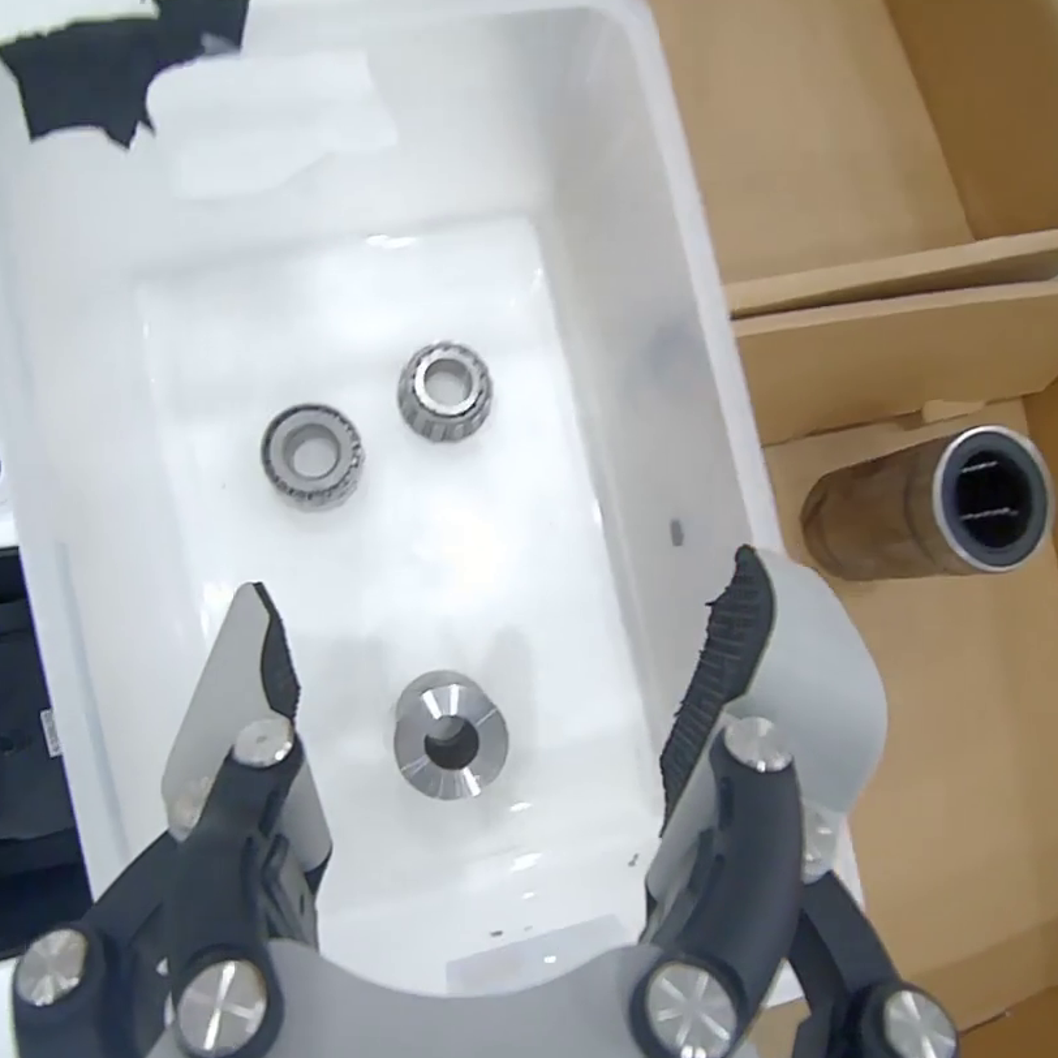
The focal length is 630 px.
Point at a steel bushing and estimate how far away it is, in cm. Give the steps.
Position in the image: (444, 395)
Edge pixels: (444, 342), (444, 441)
Apparent size = 441 - 342 = 99 px
True size: about 3.8 cm
Depth = focal length * true size / apparent size = 630 * 3.8 / 99 = 24.2 cm
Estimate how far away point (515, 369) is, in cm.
26.1
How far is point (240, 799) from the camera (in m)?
0.08
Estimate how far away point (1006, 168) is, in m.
0.26
